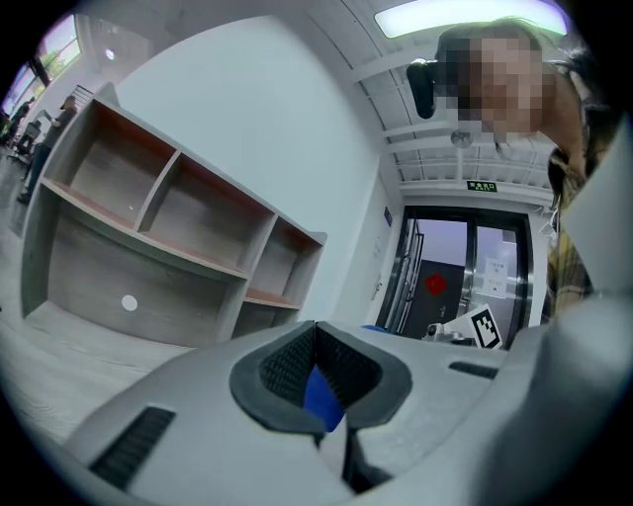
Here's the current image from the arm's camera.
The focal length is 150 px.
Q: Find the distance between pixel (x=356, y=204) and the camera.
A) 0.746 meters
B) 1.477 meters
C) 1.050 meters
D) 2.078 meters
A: C)
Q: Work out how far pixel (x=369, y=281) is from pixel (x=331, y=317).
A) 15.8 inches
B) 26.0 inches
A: B)
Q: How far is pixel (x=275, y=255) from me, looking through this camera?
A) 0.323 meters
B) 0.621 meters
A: B)
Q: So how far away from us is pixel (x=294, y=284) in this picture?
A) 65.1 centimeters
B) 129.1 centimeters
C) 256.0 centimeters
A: A)
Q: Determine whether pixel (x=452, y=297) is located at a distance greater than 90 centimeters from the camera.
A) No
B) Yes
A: B)
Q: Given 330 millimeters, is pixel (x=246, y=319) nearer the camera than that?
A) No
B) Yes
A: A)
